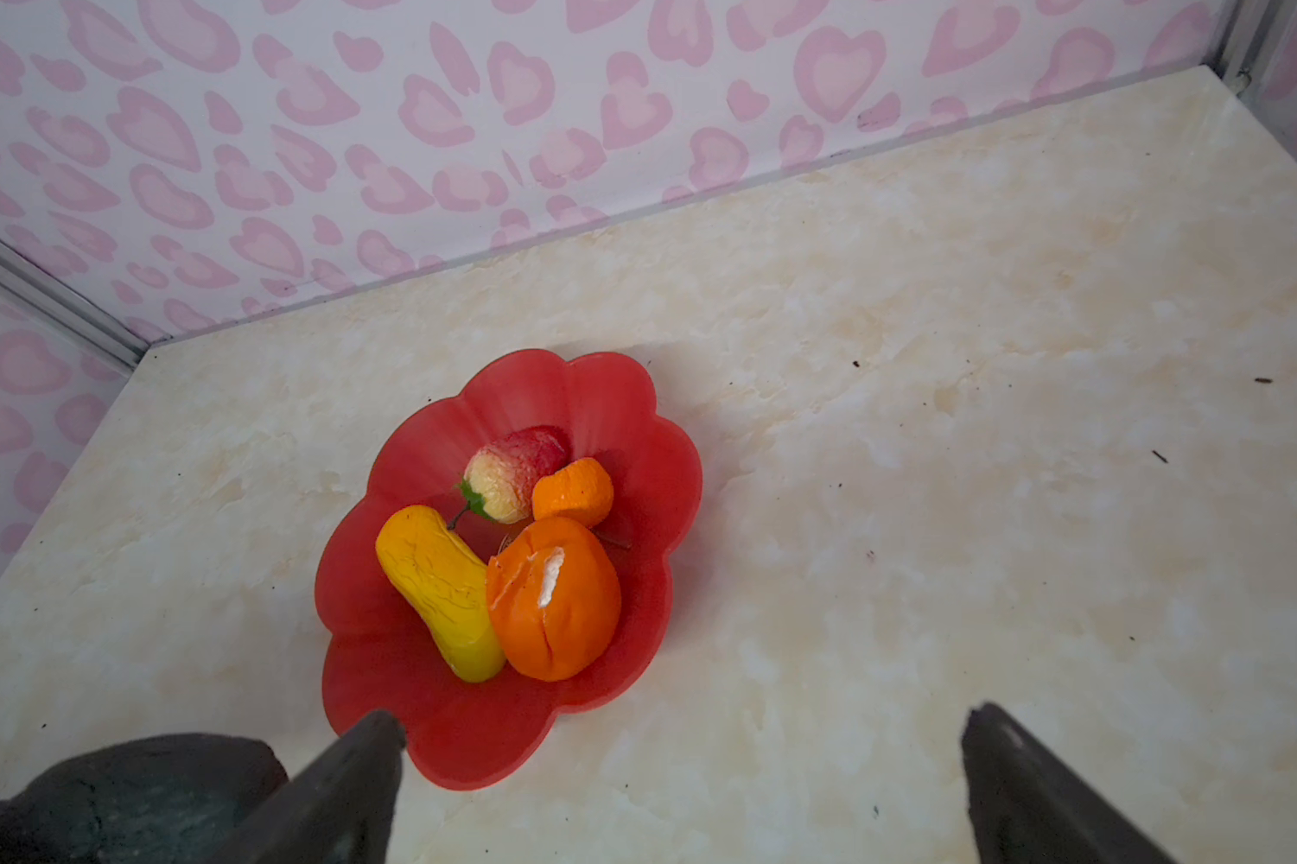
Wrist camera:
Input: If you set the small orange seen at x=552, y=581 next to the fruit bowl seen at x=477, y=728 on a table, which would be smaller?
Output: The small orange
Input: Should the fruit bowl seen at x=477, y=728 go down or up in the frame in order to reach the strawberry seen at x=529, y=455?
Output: Up
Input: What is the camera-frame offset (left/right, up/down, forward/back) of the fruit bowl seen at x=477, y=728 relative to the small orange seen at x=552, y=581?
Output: 0.041 m left, then 0.075 m down, then 0.009 m forward
